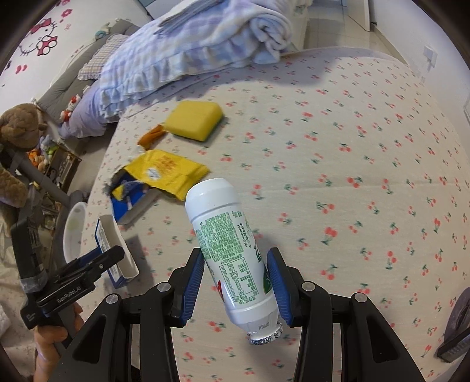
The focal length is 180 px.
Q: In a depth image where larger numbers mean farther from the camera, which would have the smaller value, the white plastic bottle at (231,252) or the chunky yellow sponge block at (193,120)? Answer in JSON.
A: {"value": "the white plastic bottle"}
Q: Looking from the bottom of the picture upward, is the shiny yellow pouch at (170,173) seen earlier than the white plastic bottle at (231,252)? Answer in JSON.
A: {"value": "no"}
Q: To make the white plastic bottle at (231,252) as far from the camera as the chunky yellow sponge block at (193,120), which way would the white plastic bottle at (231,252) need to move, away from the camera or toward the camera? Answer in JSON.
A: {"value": "away from the camera"}
